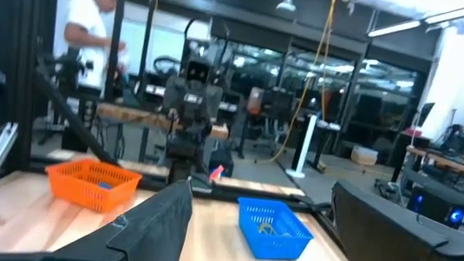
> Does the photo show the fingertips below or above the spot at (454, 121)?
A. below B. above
A.
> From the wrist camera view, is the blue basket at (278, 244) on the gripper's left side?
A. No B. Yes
A.
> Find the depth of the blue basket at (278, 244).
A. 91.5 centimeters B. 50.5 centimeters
B.
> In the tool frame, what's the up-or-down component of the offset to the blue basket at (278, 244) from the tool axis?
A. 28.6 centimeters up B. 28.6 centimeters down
B.
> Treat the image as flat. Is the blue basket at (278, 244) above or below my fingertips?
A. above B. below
B.
